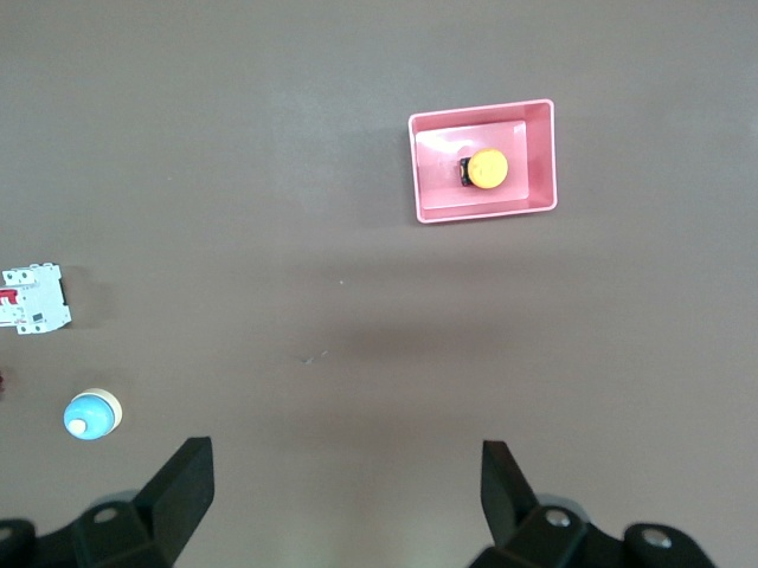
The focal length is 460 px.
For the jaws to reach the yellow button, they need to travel 4.7 inches to the right, 5.7 inches up and 12.0 inches forward.
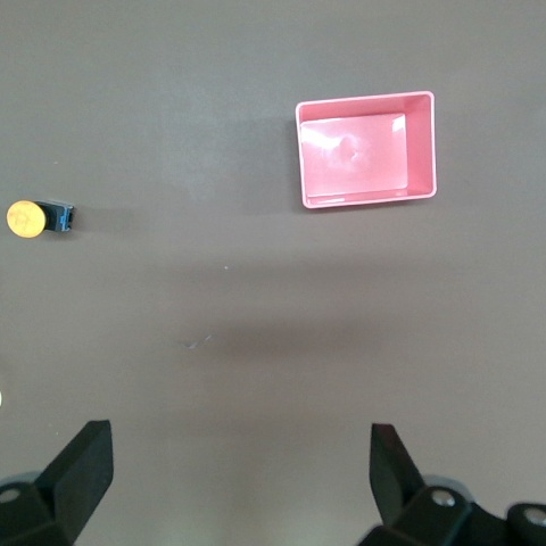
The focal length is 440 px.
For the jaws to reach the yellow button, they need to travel 9.7 inches to the left, 3.4 inches up and 12.2 inches forward.
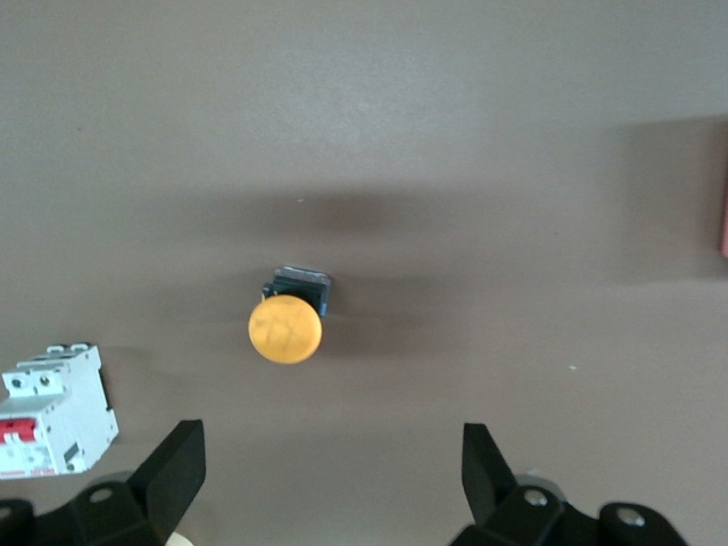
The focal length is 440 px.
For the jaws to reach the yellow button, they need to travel 1.3 inches to the left, 0.9 inches up and 2.9 inches forward.
